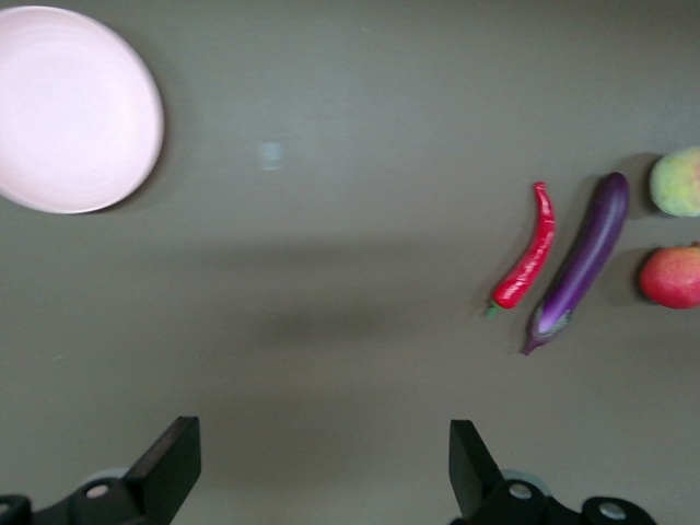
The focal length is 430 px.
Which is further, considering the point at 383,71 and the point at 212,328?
the point at 212,328

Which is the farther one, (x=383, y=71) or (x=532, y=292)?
(x=532, y=292)

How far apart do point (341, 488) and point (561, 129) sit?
547mm

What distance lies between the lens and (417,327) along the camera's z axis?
1.786ft

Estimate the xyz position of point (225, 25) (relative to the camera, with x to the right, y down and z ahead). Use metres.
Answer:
(-0.137, -0.259, 0.451)

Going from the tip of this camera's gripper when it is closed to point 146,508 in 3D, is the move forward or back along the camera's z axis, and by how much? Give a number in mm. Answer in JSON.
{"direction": "back", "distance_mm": 52}

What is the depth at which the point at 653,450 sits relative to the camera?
62.2cm

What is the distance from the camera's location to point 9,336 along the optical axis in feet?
1.620

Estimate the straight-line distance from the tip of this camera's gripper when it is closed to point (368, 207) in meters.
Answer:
0.368

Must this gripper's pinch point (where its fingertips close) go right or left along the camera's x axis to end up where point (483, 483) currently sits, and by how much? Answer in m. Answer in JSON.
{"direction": "right", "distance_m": 0.045}

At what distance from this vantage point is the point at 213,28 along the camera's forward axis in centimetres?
45.0

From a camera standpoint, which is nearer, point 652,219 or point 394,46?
point 394,46

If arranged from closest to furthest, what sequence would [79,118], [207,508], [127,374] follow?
[79,118]
[127,374]
[207,508]

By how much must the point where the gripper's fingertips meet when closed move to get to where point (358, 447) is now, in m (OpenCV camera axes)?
(0.017, 0.182, 0.407)

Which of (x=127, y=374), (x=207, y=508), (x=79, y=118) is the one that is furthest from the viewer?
(x=207, y=508)

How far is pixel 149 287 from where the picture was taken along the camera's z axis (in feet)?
1.636

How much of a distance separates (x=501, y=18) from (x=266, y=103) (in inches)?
11.17

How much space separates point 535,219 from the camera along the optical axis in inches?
20.93

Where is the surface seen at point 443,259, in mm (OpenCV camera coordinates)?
(112, -9, 530)

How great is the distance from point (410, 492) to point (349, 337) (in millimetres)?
251

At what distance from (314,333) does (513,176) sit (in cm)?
31.2

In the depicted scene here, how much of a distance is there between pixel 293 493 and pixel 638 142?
0.640m

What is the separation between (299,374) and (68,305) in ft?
0.935

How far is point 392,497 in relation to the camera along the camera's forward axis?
592 millimetres

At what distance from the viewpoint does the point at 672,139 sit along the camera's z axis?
0.527 m

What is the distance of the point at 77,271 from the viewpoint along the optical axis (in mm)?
486

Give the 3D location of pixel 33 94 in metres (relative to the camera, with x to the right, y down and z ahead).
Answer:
(-0.333, -0.180, 0.438)
